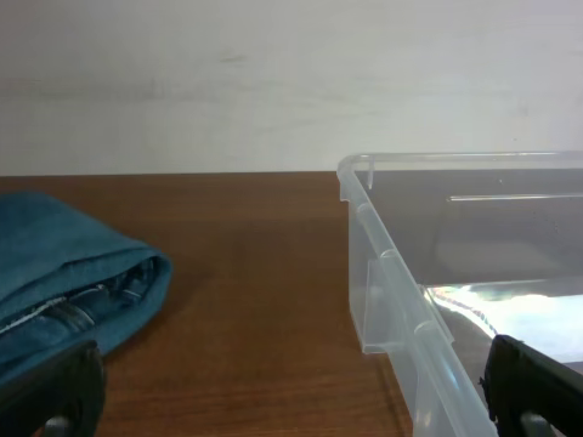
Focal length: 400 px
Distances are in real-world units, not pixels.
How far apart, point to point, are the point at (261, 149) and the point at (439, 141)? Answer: roughly 0.285 metres
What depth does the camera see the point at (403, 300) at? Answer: roughly 0.177 metres
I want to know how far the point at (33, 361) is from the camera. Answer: roughly 0.277 metres
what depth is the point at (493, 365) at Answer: roughly 0.092 metres
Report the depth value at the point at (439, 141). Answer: roughly 0.629 metres
